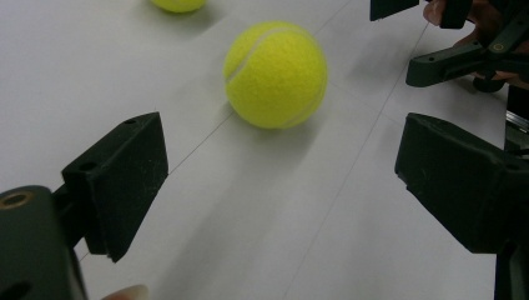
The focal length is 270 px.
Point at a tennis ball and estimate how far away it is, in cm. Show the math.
Pixel: (275, 63)
Opposite edges: (275, 21), (275, 128)
Size in pixels = 128 - 21 = 107 px
Physical size ~ 6.2 cm
Depth = focal length * physical size / size in pixels = 270 * 6.2 / 107 = 15.6 cm
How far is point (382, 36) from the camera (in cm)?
30.1
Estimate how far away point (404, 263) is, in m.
0.164
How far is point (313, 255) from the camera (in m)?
0.154
